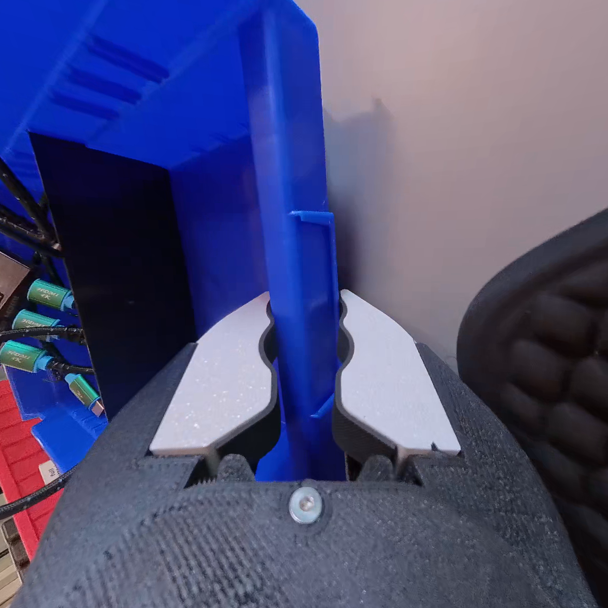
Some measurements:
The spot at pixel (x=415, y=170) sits 11.6 cm from the camera.
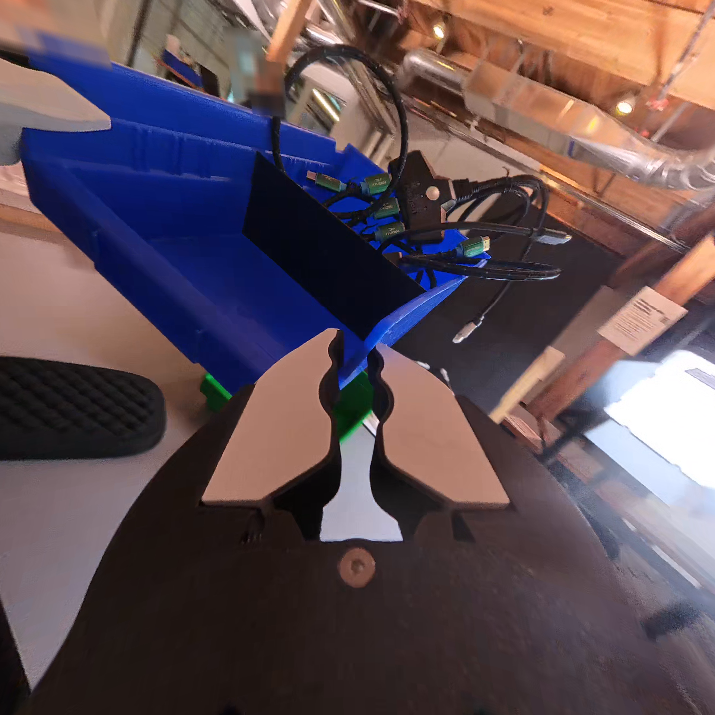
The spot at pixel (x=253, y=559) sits 5.0 cm from the camera.
